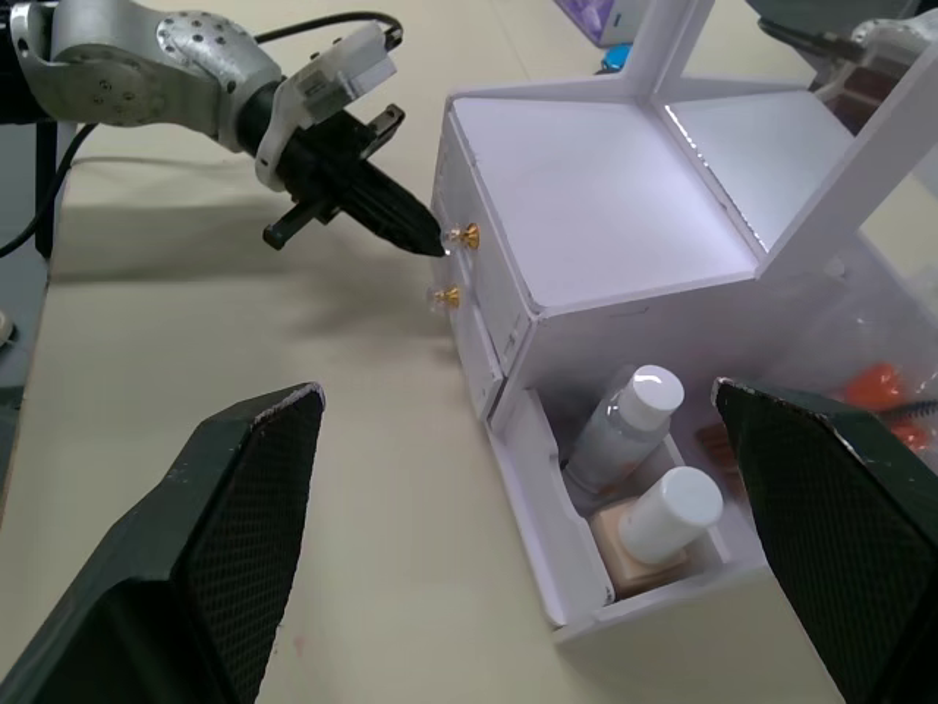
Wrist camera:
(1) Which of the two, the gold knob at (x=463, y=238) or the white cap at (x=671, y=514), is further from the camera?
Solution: gold knob
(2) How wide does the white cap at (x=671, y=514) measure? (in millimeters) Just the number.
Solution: 24
